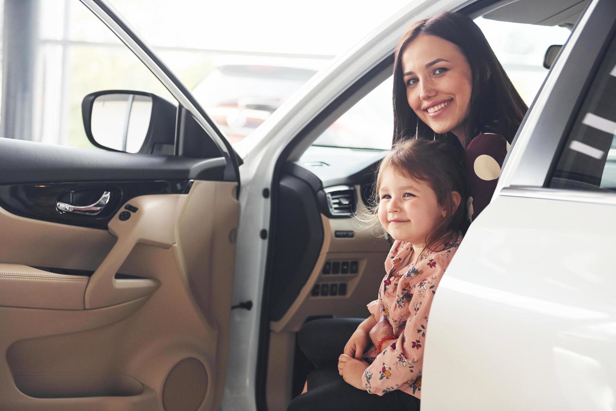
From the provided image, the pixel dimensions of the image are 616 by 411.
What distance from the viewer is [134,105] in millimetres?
1856

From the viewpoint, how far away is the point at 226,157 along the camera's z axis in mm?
1958

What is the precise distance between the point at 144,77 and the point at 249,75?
7.28 ft

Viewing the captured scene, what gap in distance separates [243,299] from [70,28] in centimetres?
721

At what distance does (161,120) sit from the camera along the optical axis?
6.08 ft

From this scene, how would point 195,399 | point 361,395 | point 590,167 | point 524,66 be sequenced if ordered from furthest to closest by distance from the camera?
point 524,66
point 195,399
point 361,395
point 590,167

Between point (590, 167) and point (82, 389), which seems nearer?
point (590, 167)

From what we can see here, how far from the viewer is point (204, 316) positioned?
1.90 metres

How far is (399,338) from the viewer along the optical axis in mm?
1359

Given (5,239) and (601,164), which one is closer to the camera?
(601,164)

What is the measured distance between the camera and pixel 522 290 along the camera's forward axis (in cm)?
87

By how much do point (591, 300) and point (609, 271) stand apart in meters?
0.04

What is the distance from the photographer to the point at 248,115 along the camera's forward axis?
7.65 m

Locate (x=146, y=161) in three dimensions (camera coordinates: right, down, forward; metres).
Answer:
(-0.50, -0.14, 1.82)

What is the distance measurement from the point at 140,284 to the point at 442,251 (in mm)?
910

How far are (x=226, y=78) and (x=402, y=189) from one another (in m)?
6.68

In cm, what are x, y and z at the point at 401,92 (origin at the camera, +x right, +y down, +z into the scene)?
(29, -35, 180)

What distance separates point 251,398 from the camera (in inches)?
80.8

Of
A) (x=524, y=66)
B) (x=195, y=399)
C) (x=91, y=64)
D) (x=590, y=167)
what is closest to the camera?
(x=590, y=167)

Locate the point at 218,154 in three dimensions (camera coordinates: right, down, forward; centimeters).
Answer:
(-30, -17, 195)

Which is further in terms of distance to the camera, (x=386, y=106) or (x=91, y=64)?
(x=91, y=64)

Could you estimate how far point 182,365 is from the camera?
1.85m

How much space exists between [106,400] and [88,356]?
0.46 ft
